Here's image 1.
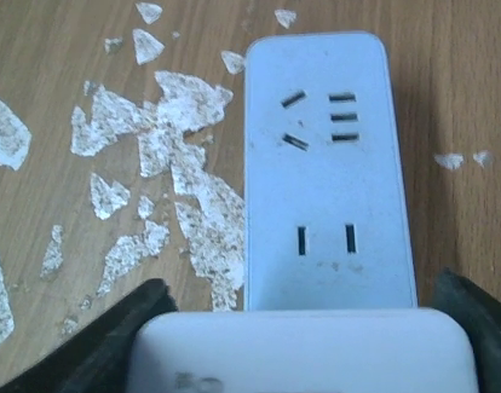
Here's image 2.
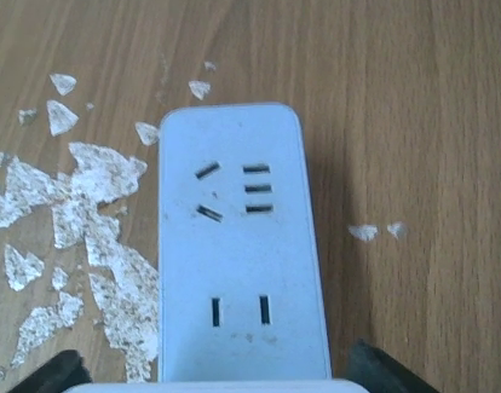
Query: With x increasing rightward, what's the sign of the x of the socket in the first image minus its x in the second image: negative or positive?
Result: Positive.
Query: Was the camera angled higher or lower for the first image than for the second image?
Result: Lower.
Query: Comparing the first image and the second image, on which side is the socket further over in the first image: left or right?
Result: Right.
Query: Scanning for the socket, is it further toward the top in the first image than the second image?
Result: Yes.
